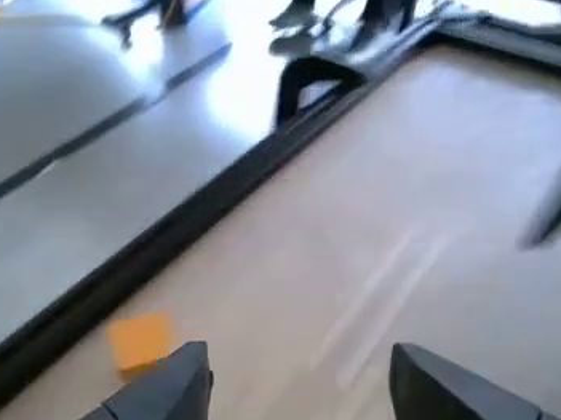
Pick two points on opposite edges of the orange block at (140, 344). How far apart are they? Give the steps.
Actual span ≈ 3.3 cm
Opposite edges: (111, 352), (176, 335)
Span in the image = √((176 − 111)² + (352 − 335)²) = 67 px
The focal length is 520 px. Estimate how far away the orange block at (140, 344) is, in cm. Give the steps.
Distance from the camera = focal length × actual span / span in the image = 520 × 3.3 / 67 = 25.6 cm
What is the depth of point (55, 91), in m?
2.32
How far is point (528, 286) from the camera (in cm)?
32.6
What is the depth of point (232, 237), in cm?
35.8
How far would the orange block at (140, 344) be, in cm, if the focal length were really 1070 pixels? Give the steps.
Distance from the camera = focal length × actual span / span in the image = 1070 × 3.3 / 67 = 52.7 cm
